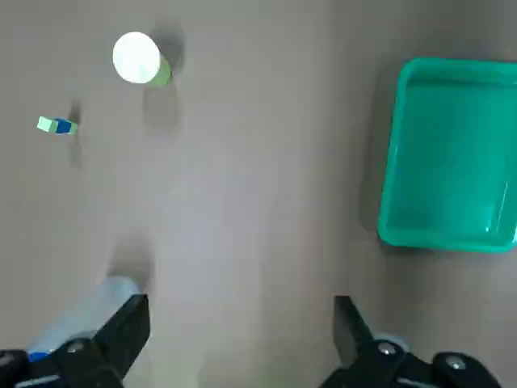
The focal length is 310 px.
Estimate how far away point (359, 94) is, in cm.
56.4
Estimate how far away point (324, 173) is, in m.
0.591
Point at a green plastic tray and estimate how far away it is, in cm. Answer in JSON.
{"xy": [449, 191], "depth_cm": 58.8}
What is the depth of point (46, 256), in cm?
64.0
